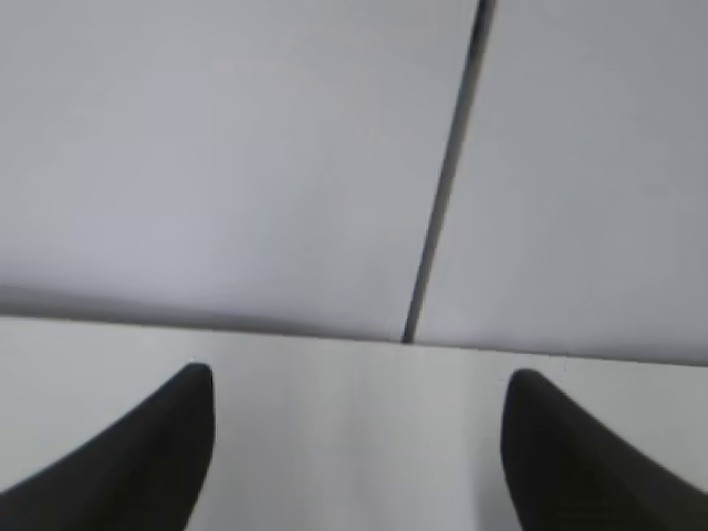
how far the surface at 284,437 from the surface at 142,156
(Unit: millimetres) Number only.

203

Say which is nearer to the lens: the surface at 124,38 or the surface at 216,397.

surface at 124,38

Is the surface at 496,418 nearer the camera than the surface at 142,156, or is it the reverse?

surface at 142,156

What's nearer the camera in this picture, the surface at 677,326 or the surface at 362,197?

surface at 362,197

Let me check the distance from the surface at 496,418 to the surface at 677,326. (Unit: millimetres) Number only.

161

Say the depth of the surface at 284,437. (Unit: millimetres) Number only.

369

Measure the surface at 216,397 to the surface at 124,38, straight line. (Unit: millimetres) Number only.

241

